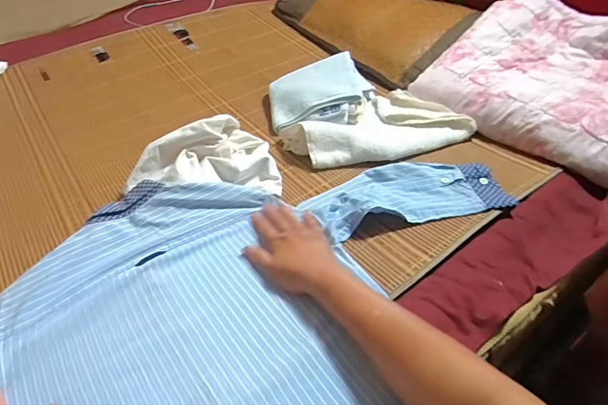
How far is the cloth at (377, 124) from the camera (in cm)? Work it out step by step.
Endpoints: (278, 135), (475, 123)
True size ≈ 37.7 cm
Size in the image = √((475 - 278)² + (135 - 123)²) = 197 px
Focal length ≈ 410 px
Depth = focal length × true size / size in the image = 410 × 37.7 / 197 = 78.5 cm
